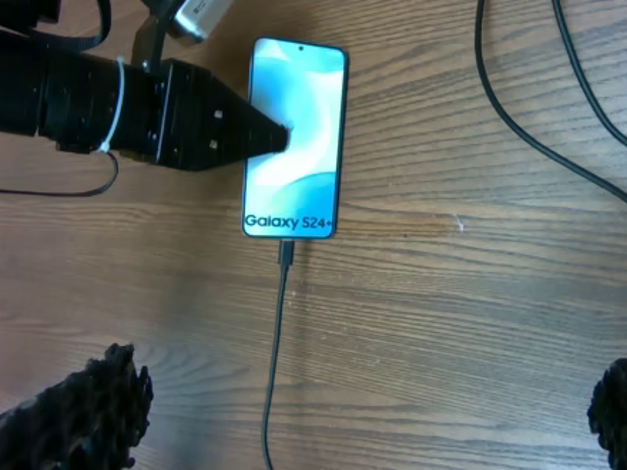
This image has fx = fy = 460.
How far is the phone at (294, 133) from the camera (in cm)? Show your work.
True size ≈ 16.0 cm
Edge pixels: (289, 238), (300, 43)
Size in pixels = √((300 - 289)² + (238 - 43)²) = 195 px
Depth = focal length · true size / size in pixels = 460 · 16.0 / 195 = 37.7 cm
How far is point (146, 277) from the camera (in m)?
0.517
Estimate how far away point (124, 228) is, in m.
0.531
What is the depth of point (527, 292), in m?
0.325
